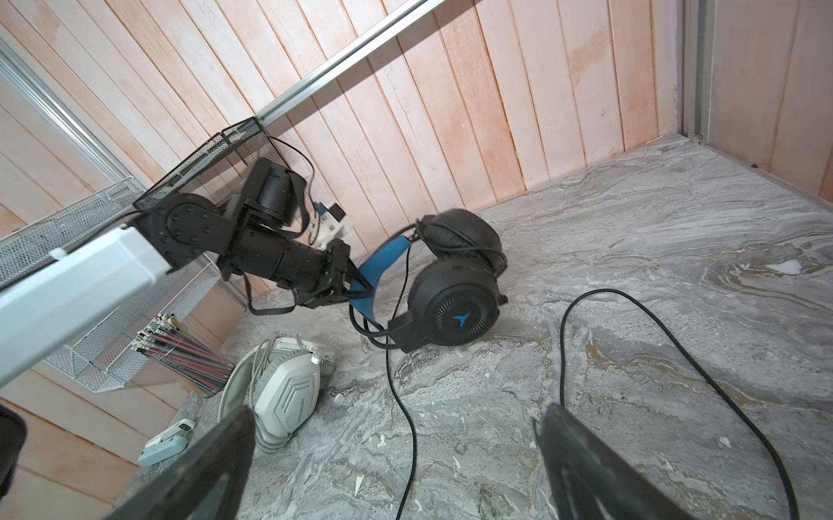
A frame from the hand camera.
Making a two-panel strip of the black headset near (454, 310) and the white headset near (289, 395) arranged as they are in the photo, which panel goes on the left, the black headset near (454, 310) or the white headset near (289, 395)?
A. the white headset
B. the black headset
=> A
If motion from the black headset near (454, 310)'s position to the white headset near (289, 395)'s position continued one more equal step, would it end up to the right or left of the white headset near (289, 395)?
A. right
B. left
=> B
